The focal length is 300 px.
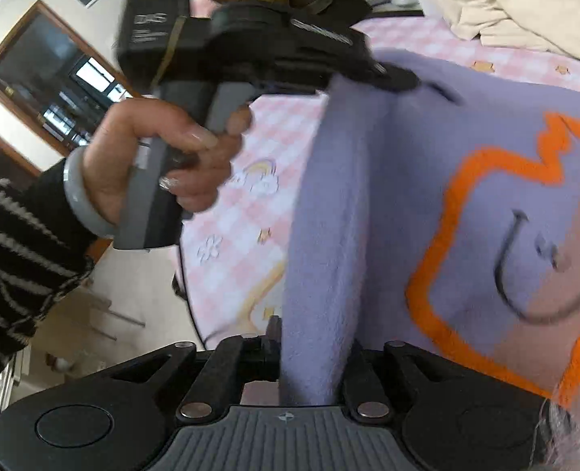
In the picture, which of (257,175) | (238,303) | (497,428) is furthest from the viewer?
(257,175)

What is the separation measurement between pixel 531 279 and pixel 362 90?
15.7 cm

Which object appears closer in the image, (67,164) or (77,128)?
(67,164)

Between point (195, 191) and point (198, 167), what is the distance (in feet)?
0.045

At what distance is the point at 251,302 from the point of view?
10.44 inches

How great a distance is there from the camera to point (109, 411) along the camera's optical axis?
1.86 inches

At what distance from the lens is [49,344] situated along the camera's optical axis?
51.86 inches

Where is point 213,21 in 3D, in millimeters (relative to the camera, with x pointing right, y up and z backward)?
(-37, 107, -119)

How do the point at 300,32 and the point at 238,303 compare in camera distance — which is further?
the point at 238,303

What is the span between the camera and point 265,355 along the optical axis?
9.0 centimetres

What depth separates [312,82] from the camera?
17.8 cm

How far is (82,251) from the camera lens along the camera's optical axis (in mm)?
185

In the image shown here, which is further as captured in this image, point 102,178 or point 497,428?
point 102,178

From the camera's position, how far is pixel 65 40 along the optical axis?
1.586 metres

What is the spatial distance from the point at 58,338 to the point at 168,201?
1.968 metres

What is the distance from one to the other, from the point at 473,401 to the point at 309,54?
0.523 ft

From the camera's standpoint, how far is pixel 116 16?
163.5 cm

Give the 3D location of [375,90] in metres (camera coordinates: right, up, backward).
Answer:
(0.053, 0.090, -0.168)

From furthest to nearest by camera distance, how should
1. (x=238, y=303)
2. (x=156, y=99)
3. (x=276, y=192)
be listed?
1. (x=276, y=192)
2. (x=238, y=303)
3. (x=156, y=99)

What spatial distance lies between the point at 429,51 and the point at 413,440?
45.7cm

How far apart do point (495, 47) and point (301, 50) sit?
34.3cm

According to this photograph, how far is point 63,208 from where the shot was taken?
0.160 metres

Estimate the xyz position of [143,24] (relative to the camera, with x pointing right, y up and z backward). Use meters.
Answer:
(-0.075, 0.112, -0.116)
